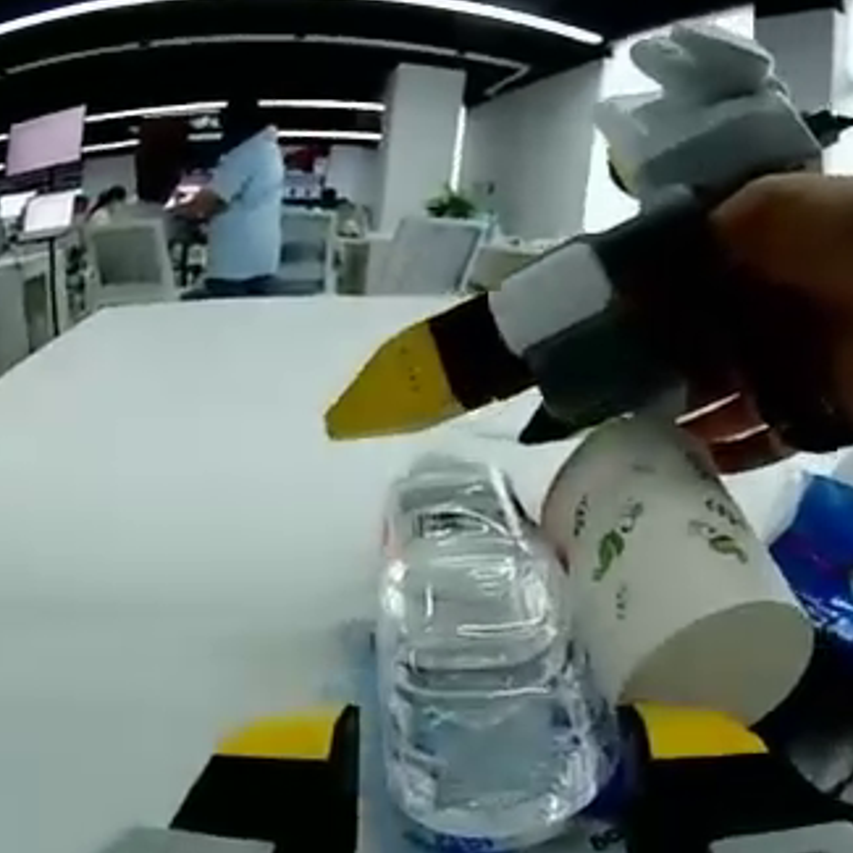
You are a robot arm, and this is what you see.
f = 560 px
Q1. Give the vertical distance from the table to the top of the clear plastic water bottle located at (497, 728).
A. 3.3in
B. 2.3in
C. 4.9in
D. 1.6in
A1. B. 2.3in

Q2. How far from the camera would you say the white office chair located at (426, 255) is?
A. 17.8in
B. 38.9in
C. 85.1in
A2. C. 85.1in

